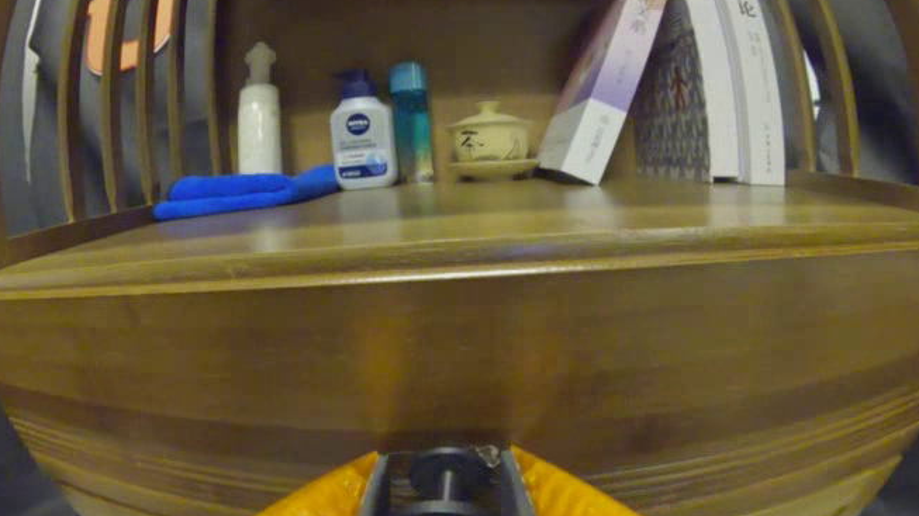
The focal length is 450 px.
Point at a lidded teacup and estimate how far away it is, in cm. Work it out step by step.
Position in the image: (490, 139)
Opposite edges: (452, 142), (531, 138)
Span in pixels = sqrt((531 - 452)**2 + (142 - 138)**2) = 79 px
True span ~ 7.0 cm
Depth = focal length * true span / span in pixels = 450 * 7.0 / 79 = 39.9 cm
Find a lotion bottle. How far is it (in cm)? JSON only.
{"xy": [363, 139], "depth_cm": 41.3}
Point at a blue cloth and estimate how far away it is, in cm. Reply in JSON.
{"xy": [237, 191], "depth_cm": 32.9}
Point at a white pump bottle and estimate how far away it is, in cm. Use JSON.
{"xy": [258, 110], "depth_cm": 40.7}
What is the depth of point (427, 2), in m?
0.402
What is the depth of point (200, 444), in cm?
14.4
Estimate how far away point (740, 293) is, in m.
0.115
